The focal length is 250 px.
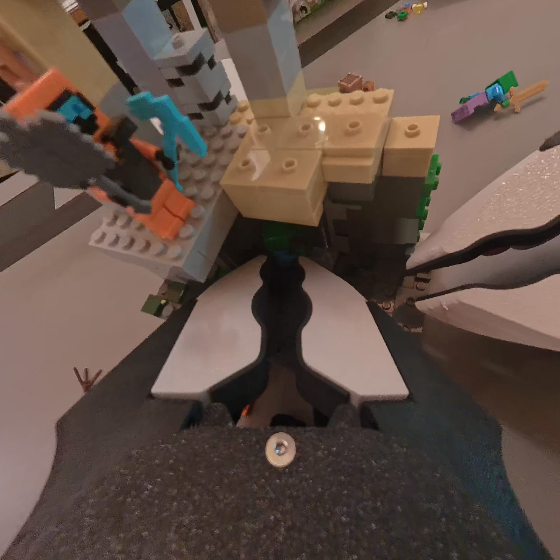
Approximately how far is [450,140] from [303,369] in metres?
0.213

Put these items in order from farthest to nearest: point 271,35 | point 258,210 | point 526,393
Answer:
point 526,393, point 258,210, point 271,35

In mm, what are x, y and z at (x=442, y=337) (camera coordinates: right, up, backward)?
(88, -31, -135)

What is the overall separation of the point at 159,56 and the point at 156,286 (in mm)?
159

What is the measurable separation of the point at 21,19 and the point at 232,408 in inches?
4.20

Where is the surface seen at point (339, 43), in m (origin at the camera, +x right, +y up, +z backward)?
(0.068, 0.270, -0.281)

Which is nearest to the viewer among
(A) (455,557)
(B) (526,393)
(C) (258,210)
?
(A) (455,557)

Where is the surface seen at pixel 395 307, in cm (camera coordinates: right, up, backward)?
(6.8, -1.6, -14.5)

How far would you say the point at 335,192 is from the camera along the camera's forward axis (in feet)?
0.343

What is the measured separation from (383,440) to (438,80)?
288 millimetres

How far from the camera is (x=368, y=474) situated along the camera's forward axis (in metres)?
0.046

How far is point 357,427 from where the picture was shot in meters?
0.057

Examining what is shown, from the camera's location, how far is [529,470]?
0.105 m

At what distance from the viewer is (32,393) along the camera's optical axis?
0.651 feet

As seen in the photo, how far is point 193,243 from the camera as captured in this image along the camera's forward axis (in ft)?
0.266

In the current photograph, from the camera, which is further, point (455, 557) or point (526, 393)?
point (526, 393)

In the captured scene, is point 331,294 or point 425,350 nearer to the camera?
point 331,294

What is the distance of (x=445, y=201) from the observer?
16.6 cm

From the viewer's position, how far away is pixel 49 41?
0.062 metres

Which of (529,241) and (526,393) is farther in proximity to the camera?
(526,393)

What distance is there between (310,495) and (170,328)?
6.0 cm

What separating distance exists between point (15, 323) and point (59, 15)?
0.919 feet

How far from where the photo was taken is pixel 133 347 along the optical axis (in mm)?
190
